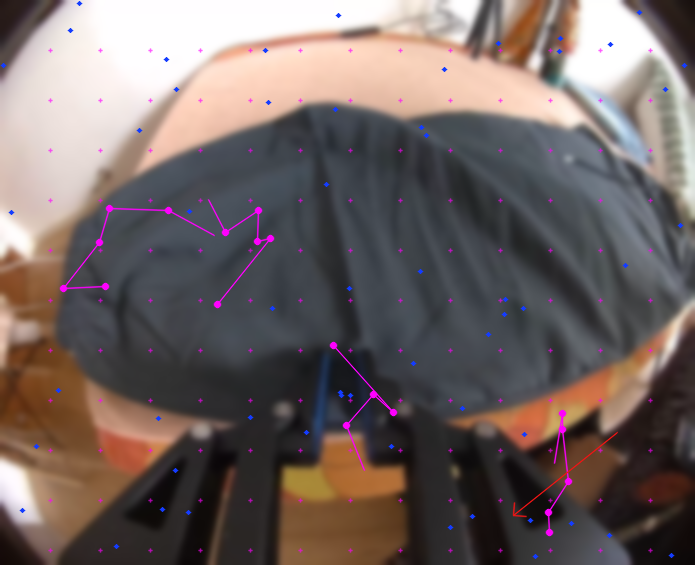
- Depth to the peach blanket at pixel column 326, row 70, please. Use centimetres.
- The peach blanket at pixel column 326, row 70 sits about 24.1 cm away.
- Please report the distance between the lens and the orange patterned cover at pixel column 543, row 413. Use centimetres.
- It's 10.7 cm away.
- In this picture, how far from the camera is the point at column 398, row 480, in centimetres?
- 9.9 cm.
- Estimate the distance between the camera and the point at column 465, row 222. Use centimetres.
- It's roughly 15.0 cm from the lens.
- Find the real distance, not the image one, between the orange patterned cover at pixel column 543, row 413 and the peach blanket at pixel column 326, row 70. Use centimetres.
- It comes to 38.3 cm.
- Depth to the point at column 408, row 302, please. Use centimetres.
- The camera is 13.2 cm from the point at column 408, row 302.
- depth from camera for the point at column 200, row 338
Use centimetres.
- About 12.0 cm from the camera.
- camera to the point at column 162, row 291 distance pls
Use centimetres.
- I'd estimate 12.7 cm.
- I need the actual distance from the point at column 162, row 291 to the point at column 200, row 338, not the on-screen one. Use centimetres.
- 3.9 cm
